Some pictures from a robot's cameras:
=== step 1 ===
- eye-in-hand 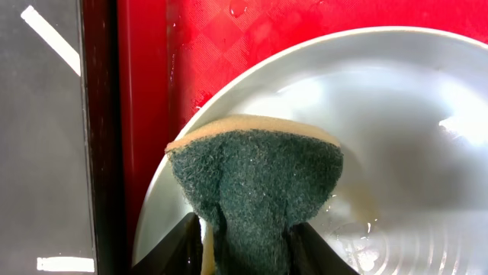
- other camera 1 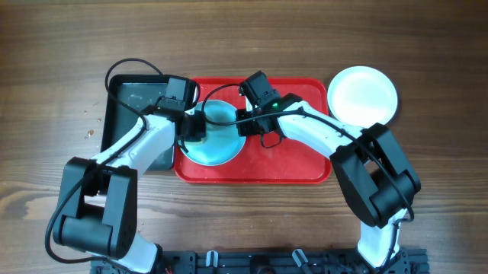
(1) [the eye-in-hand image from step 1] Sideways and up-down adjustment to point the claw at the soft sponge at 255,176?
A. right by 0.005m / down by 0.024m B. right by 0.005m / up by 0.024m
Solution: B.
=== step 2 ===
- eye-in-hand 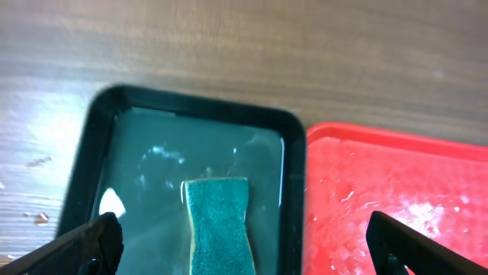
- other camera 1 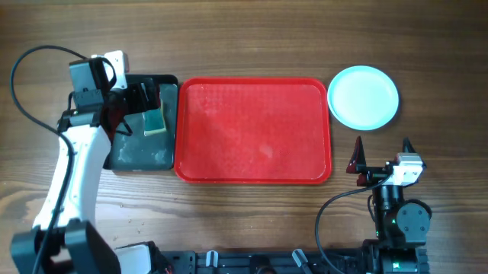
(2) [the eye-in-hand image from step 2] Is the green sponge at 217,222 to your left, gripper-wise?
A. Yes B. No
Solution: A.
